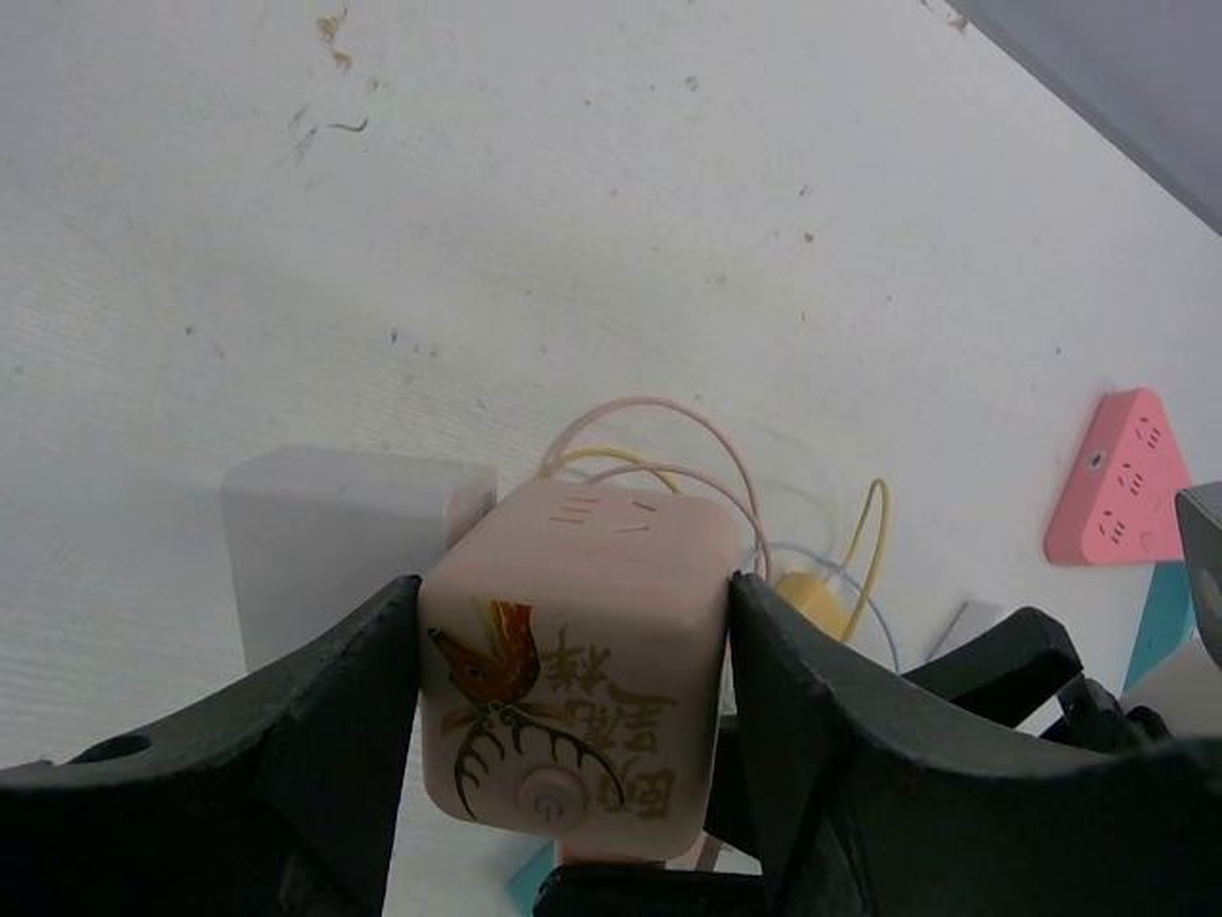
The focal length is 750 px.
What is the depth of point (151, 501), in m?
0.279
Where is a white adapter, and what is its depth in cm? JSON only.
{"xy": [337, 505], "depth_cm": 17.6}
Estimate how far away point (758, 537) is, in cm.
41.3
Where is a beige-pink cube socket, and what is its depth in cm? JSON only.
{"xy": [575, 616], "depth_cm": 12.6}
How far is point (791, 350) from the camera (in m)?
0.427
